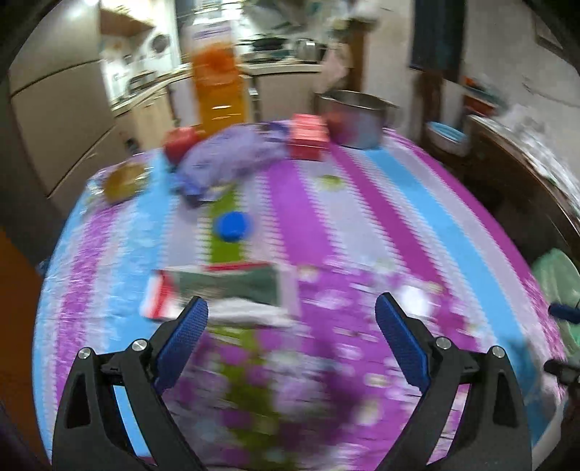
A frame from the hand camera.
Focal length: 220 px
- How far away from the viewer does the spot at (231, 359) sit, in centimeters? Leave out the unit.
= 15.9
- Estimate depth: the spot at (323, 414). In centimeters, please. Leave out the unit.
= 13.0
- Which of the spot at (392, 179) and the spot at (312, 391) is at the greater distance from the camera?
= spot at (392, 179)
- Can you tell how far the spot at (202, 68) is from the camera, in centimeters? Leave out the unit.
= 23.2
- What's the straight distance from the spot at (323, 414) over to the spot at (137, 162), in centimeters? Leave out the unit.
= 44.9
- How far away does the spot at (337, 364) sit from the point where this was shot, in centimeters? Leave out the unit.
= 15.6
